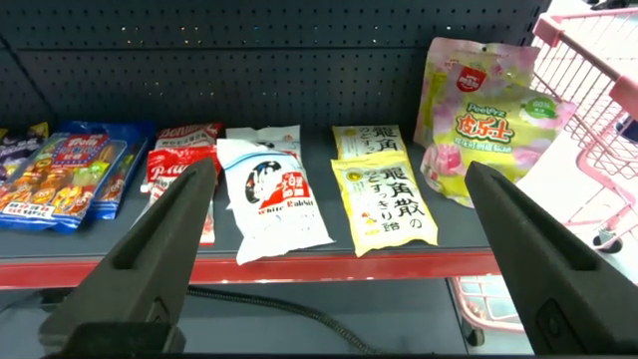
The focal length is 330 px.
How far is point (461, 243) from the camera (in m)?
0.46
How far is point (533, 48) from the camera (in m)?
0.48
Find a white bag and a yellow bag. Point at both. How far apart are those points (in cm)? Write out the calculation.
White bag: pixel (269, 194), depth: about 46.2 cm
Yellow bag: pixel (384, 199), depth: about 48.6 cm
Offset across the image: about 16.6 cm
Depth offset = 48.6 - 46.2 = 2.4 cm
Distance = sqrt(offset across the image^2 + depth offset^2) = sqrt(16.6^2 + 2.4^2) = 16.8 cm
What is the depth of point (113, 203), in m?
0.48
